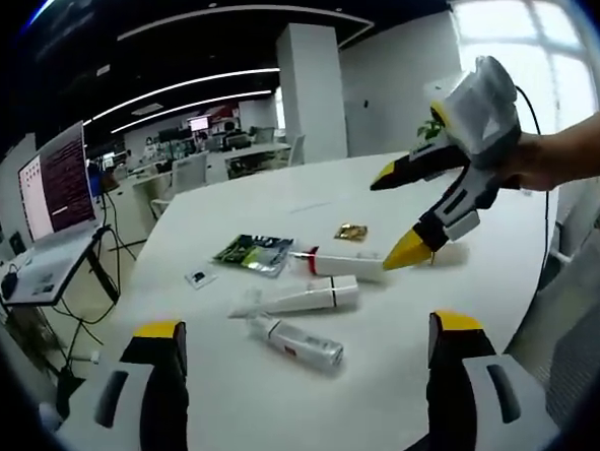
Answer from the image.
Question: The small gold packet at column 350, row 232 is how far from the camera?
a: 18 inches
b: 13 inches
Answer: a: 18 inches

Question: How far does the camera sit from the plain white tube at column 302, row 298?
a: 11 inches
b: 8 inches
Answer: a: 11 inches

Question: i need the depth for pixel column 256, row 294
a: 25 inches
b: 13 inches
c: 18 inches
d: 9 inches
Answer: b: 13 inches

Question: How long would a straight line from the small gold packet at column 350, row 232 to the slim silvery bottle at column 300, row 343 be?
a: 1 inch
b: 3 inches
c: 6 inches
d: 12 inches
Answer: d: 12 inches

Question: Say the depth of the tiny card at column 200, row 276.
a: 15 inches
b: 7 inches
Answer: a: 15 inches

